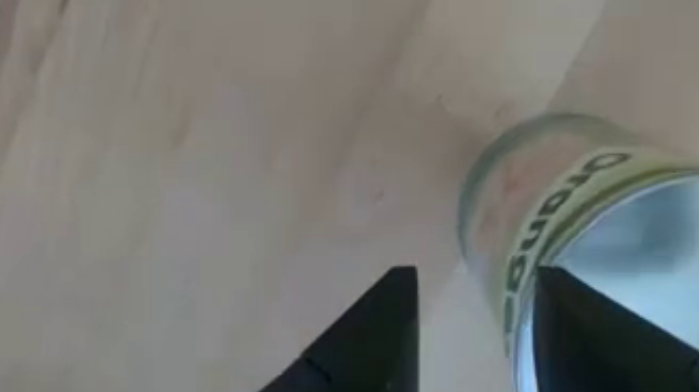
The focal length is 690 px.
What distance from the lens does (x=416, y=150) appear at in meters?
0.211

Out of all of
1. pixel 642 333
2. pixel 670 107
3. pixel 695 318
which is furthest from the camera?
pixel 670 107

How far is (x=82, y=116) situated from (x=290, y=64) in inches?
2.54

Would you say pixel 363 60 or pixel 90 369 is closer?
pixel 363 60

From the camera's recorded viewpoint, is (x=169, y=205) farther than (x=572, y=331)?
Yes

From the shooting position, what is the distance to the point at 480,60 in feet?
0.672

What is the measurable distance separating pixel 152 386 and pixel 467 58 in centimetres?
14.5

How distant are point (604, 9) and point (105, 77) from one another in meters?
0.149

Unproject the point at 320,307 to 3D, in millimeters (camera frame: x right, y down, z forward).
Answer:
(-9, 36, 223)

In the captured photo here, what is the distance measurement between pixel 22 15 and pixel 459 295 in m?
0.155

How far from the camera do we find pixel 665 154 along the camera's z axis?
0.448ft

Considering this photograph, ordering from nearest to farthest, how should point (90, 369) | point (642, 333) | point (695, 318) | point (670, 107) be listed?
point (642, 333), point (695, 318), point (670, 107), point (90, 369)

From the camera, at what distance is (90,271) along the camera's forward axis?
223 millimetres

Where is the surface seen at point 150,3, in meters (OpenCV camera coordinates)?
(-0.057, -0.056, 0.205)

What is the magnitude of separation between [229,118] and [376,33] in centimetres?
5.1

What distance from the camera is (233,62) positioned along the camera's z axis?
0.207 m

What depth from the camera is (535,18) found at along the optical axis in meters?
0.202

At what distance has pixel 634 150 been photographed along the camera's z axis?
0.470 feet

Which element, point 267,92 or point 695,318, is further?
point 267,92

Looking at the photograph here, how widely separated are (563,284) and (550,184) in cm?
5.0

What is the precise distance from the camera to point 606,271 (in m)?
0.142

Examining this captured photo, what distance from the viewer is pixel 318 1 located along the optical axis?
203mm

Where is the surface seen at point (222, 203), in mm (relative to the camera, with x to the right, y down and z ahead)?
(-39, 2, 217)
